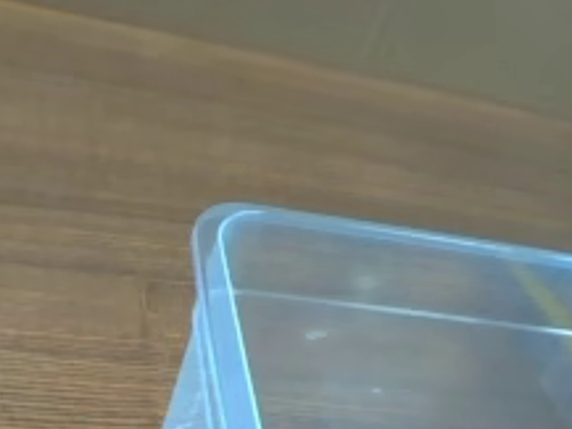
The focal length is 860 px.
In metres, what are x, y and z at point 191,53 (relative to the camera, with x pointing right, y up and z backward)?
(-0.067, 0.113, -0.591)

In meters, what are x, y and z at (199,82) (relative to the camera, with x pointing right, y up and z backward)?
(-0.058, 0.088, -0.561)

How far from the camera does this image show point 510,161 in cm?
61.5

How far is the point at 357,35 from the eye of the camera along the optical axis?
631 millimetres

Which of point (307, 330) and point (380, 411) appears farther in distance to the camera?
point (380, 411)

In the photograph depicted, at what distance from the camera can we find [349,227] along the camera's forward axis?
29.3 centimetres

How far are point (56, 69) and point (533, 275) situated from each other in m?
0.321

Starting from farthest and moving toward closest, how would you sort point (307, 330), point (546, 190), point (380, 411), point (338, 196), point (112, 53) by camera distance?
point (546, 190), point (112, 53), point (338, 196), point (380, 411), point (307, 330)

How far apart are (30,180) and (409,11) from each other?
0.328 metres

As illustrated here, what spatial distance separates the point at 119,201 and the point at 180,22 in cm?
21.4

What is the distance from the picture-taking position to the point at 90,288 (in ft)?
1.221

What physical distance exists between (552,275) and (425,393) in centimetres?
7.2

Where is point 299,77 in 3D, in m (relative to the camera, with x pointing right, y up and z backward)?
(0.009, 0.100, -0.619)

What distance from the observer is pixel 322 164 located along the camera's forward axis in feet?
1.725

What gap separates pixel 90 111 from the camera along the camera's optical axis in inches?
19.19

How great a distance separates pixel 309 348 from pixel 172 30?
1.125 feet

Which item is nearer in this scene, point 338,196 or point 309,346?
point 309,346

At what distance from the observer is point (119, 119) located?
0.493 metres

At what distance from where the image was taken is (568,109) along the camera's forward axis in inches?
27.84

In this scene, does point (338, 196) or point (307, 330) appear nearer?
point (307, 330)

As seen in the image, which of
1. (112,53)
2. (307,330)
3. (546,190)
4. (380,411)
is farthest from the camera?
(546,190)

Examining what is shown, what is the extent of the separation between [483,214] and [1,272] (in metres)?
0.303

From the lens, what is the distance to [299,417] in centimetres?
34.9
